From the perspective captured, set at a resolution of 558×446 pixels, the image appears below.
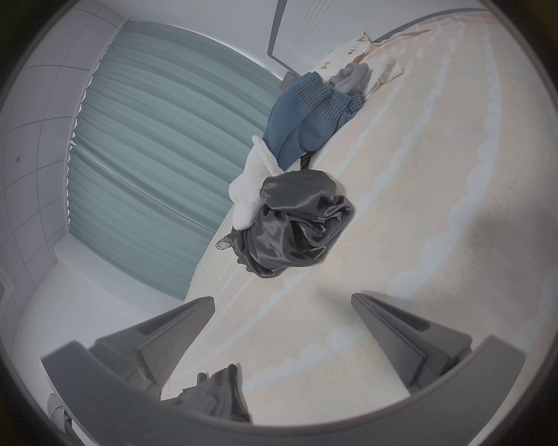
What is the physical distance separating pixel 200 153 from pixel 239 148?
1.235 ft

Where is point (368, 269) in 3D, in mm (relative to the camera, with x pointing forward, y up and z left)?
(98, -34, -65)

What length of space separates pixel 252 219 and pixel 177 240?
1.855 meters

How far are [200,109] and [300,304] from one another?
162.5 cm

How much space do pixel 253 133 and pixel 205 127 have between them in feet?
1.505

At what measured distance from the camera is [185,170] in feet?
4.296

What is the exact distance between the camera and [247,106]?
1144mm

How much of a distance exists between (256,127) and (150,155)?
1109 mm

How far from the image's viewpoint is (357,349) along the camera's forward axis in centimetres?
7.2

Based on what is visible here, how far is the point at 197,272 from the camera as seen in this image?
117.6cm

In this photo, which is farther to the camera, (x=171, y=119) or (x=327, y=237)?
(x=171, y=119)

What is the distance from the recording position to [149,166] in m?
1.198

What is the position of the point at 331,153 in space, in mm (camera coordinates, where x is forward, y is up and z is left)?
(227, 115, -86)

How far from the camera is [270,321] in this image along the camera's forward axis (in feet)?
0.506

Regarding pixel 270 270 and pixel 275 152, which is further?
pixel 275 152

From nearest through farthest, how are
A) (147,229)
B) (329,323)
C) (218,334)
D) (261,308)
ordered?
1. (329,323)
2. (261,308)
3. (218,334)
4. (147,229)

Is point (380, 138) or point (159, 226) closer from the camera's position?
point (380, 138)

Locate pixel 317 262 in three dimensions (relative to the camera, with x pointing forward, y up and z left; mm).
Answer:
(143, -38, -38)

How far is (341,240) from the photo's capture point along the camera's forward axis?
0.133m

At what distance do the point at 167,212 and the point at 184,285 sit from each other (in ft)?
4.014

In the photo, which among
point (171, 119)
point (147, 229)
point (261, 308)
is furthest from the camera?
point (147, 229)

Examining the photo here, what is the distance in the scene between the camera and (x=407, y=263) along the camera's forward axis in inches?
2.98

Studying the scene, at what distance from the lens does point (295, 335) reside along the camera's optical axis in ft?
0.386
